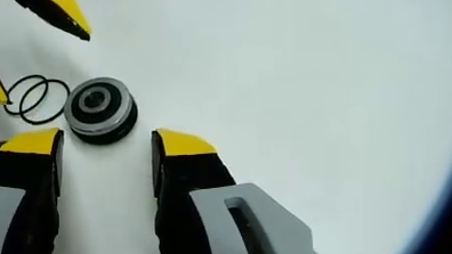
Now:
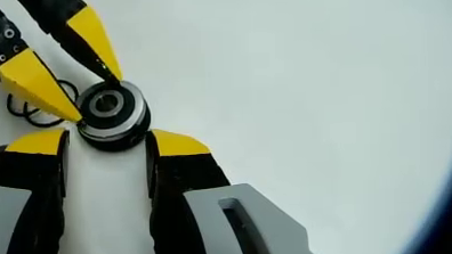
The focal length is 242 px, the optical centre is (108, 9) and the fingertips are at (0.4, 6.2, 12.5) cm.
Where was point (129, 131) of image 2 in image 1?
[116, 124]
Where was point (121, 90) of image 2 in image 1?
[108, 86]
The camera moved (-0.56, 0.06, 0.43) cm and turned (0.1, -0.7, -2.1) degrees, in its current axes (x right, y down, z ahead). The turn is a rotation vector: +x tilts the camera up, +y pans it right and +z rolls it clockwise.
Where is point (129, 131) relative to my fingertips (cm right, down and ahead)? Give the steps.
Same point in image 1: (116, 124)
Lens distortion: too large to triangulate
Depth by eye ≈ 11.4 cm
Right of the camera ≈ 1.1 cm
Down from the camera ≈ 6.4 cm
From the fingertips = (right, down, depth) − fingertips = (1.1, 6.4, 11.4) − (0.4, 6.2, 12.5) = (0.7, 0.2, -1.1) cm
Between the fingers? yes
